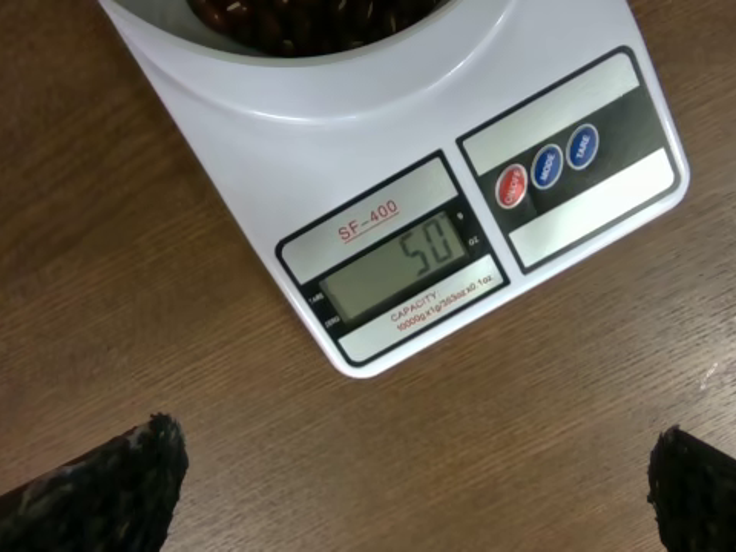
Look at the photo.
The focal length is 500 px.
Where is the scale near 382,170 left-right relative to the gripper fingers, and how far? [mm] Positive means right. -15
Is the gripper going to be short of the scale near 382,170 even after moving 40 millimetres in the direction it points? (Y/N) Y
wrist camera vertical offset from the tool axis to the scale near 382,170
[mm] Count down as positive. -30
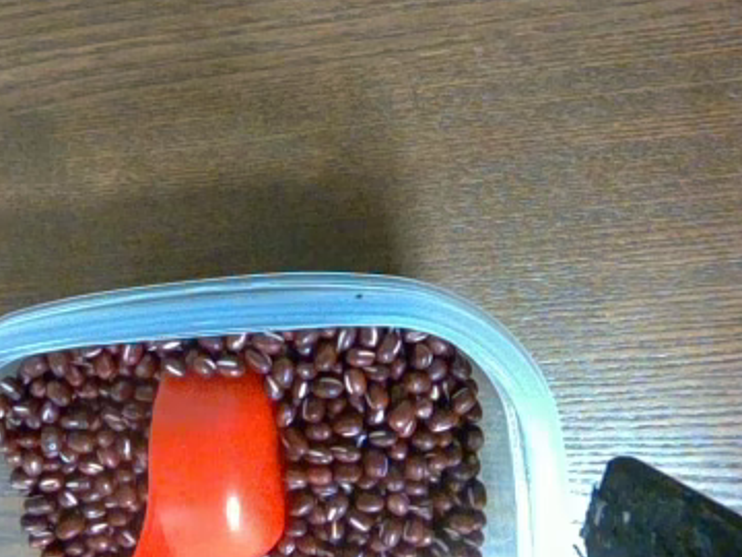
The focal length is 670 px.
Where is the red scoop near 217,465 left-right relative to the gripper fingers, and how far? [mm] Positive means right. -16
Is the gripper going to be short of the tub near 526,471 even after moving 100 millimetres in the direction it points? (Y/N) N
